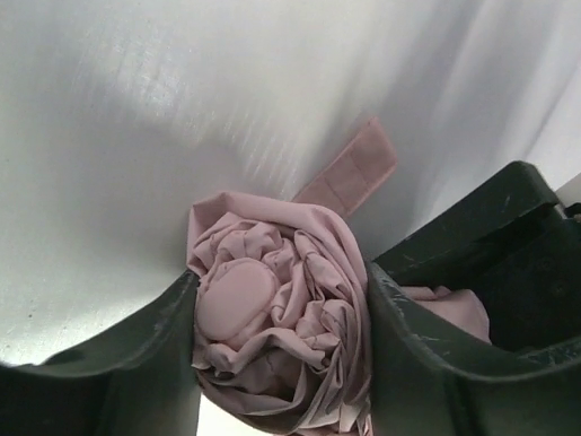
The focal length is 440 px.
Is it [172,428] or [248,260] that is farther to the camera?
[248,260]

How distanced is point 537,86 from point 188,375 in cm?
26.1

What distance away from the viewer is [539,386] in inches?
1.46

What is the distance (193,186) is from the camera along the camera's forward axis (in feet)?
0.445

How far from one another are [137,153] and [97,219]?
2.1cm

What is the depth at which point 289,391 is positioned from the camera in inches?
4.49

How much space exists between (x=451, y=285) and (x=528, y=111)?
0.510 ft

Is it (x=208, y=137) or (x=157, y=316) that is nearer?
(x=157, y=316)

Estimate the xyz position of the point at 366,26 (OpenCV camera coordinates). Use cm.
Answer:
(2.6, -6.6, 15.2)

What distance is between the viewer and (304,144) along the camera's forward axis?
15.8cm

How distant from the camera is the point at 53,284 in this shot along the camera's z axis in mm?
119

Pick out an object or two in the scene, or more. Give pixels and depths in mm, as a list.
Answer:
- flat pink closure strap (351, 168): 178 mm

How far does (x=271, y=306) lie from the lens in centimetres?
11.4

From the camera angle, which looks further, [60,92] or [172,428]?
[60,92]

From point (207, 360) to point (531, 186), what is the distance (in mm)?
122

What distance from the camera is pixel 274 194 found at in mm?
160

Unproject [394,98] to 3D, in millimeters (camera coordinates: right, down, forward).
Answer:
(42, -49, 179)

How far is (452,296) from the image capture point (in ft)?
0.542
